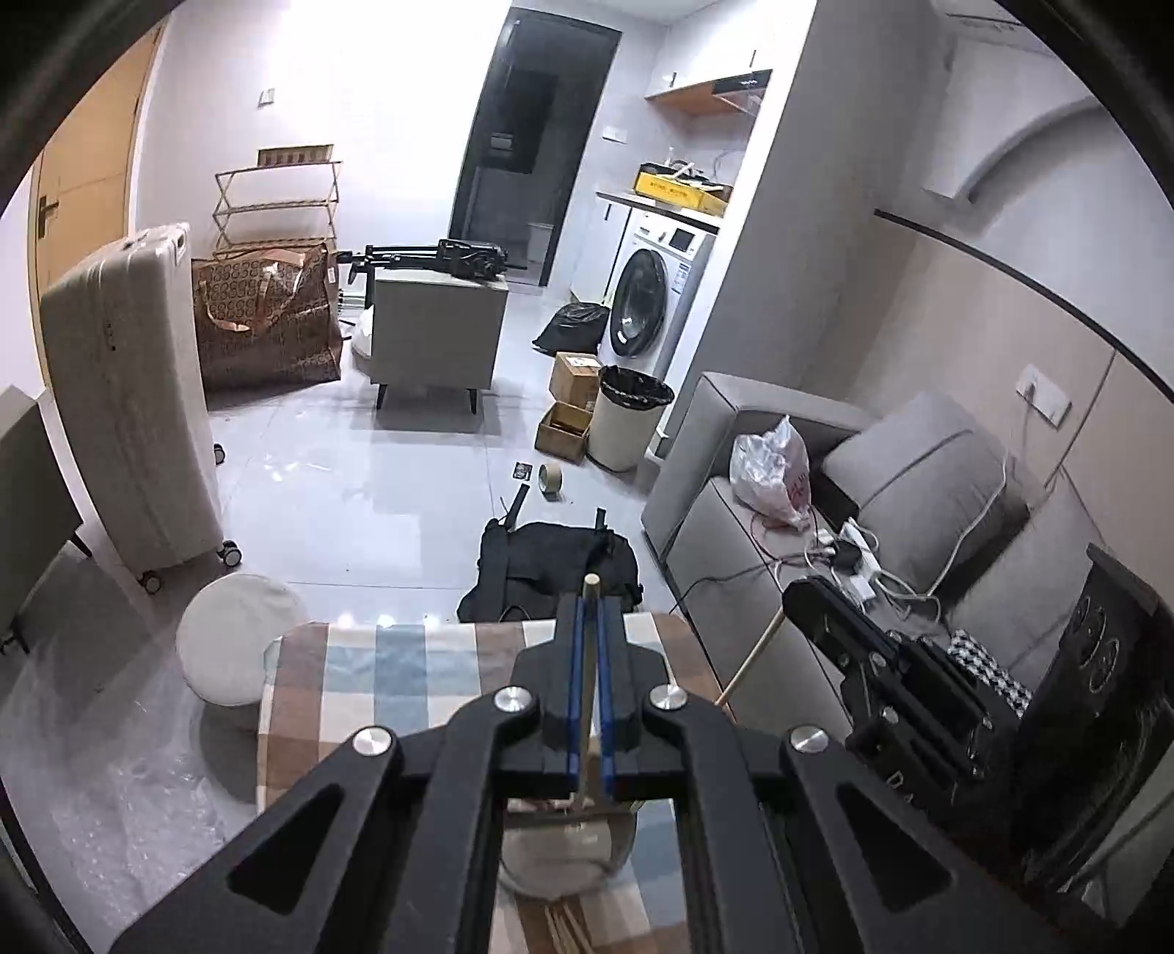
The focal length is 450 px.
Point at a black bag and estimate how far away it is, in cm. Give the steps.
Position in the image: (532, 564)
Edges: (480, 555), (629, 544)
Apparent size = √((629 − 480)² + (555 − 544)²) = 149 px
Actual size ≈ 35.9 cm
Distance from the camera = focal length × actual size / apparent size = 450 × 35.9 / 149 = 108.4 cm
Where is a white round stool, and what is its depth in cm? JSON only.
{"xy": [238, 614], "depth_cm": 59.6}
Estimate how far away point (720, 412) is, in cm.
95.8
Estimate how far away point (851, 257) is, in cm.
129.0
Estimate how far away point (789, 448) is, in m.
0.919
